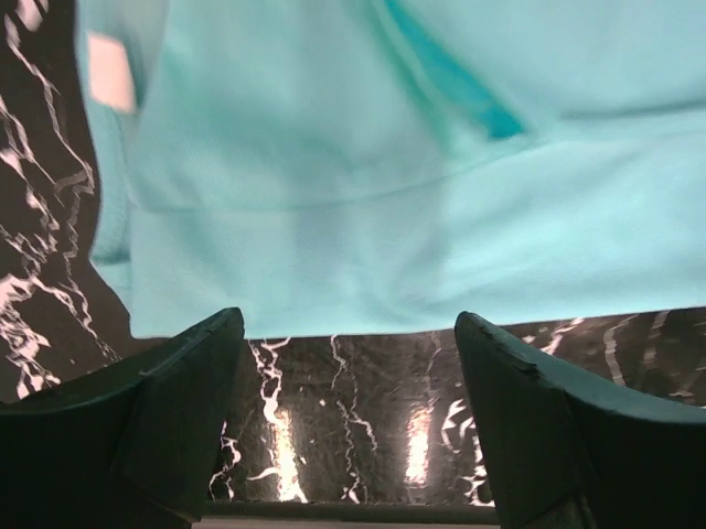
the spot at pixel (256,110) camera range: 7.5 inches.
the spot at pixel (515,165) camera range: 7.8 inches.
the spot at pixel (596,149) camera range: 7.6 inches.
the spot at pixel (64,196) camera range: 8.2 inches.
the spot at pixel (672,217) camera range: 8.1 inches.
